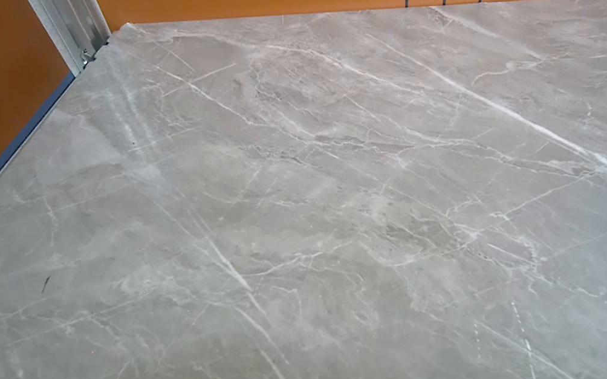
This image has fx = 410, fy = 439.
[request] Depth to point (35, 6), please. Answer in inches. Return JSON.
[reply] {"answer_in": 17.8}
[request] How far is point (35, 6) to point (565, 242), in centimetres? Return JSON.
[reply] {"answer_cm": 51.5}
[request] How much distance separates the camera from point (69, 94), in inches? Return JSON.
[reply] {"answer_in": 14.4}
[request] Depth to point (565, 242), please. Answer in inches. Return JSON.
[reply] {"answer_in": 7.6}
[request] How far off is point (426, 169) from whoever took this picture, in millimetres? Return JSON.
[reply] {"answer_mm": 244}
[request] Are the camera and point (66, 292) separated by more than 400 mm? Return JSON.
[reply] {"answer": false}
